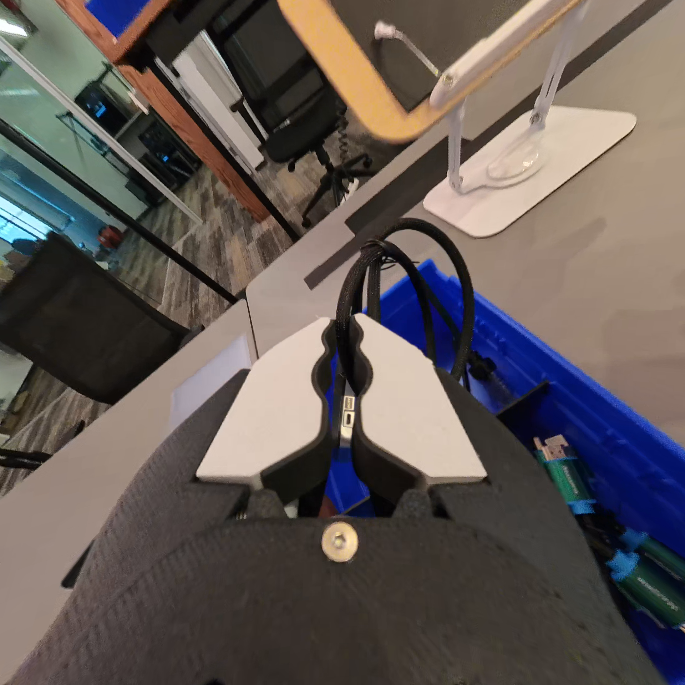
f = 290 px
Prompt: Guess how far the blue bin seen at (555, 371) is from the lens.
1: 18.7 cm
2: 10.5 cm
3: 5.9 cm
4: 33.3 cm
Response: 1: 18.7 cm

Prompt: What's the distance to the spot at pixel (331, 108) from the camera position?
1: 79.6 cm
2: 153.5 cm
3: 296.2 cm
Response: 2: 153.5 cm

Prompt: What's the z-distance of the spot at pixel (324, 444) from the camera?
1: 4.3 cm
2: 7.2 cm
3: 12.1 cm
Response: 2: 7.2 cm

